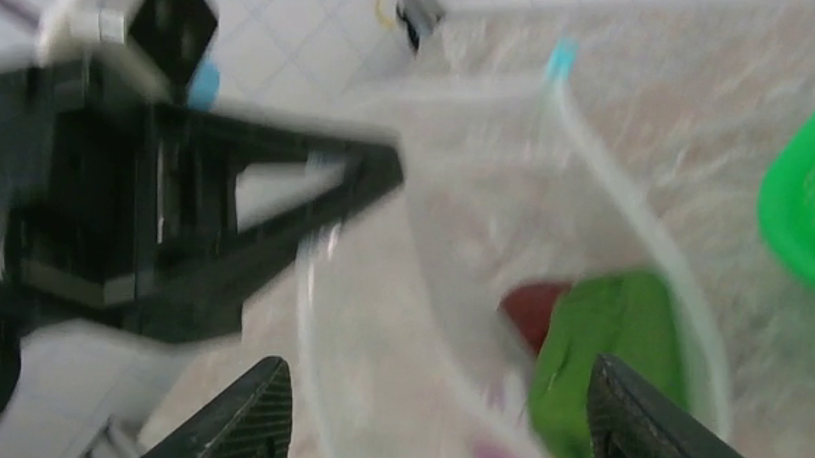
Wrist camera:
gripper advance to level with the green toy near (x=600, y=311)	102 mm
left or right the green toy near (x=600, y=311)	right
